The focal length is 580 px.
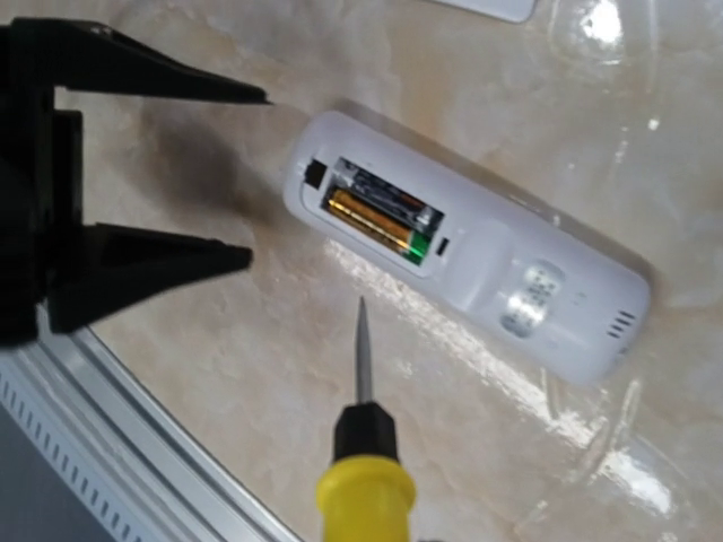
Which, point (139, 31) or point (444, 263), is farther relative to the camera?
point (139, 31)

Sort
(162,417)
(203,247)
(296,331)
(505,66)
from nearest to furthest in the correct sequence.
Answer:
1. (505,66)
2. (203,247)
3. (296,331)
4. (162,417)

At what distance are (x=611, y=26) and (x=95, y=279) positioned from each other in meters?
0.197

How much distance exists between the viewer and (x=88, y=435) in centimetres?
34.7

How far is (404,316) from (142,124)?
0.166 meters

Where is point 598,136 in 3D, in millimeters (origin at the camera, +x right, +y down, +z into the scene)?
(83, -46, 186)

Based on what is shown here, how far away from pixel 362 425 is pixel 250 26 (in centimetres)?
19.5

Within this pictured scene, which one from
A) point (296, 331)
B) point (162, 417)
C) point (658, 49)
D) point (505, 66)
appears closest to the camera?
point (658, 49)

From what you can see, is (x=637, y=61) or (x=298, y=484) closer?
(x=637, y=61)

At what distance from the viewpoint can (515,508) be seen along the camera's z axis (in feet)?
0.735

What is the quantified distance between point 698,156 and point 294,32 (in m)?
0.164

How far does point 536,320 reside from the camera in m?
0.187

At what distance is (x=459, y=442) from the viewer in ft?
0.757

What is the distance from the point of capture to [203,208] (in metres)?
0.270

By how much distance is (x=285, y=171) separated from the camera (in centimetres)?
24.5

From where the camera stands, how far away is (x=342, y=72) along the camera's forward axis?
8.85 inches

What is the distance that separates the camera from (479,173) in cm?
20.7

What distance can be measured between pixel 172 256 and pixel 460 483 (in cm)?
14.9

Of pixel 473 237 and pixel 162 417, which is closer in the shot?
pixel 473 237

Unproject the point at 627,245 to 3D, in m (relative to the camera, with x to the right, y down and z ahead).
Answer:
(0.094, -0.009, 0.188)

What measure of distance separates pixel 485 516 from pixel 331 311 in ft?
0.361

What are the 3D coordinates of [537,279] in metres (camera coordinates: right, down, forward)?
(0.060, 0.003, 0.185)

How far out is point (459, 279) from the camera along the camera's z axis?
7.75 inches
